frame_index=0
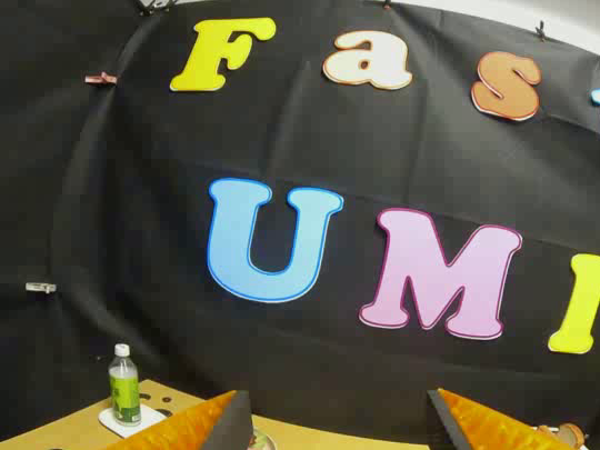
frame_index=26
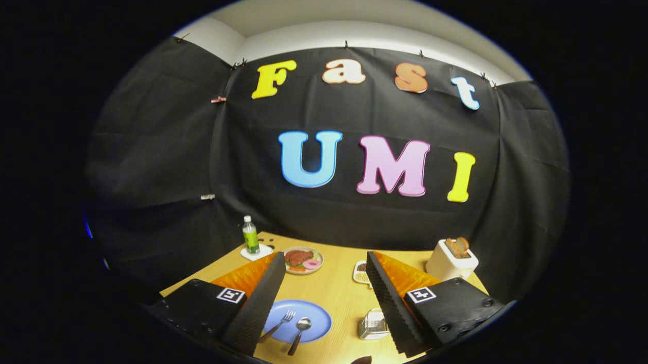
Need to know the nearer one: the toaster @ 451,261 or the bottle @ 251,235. The toaster is closer.
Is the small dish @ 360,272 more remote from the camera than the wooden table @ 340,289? yes
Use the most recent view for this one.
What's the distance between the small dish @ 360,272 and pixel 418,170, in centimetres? It comes to 59.2 cm.
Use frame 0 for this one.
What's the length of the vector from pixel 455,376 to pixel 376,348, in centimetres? Estimated: 21.5 cm.
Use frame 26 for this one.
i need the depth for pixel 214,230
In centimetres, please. Maybe 93.0 cm.
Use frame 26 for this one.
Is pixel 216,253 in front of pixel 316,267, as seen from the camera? no
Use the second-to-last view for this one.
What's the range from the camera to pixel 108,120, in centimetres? I'd say 101.6 cm.
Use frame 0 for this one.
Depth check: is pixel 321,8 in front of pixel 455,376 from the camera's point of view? no
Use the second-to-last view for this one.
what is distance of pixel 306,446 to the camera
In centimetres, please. Somewhere near 66.1 cm.
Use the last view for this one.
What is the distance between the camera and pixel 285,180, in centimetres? It's roughly 88.9 cm from the lens.
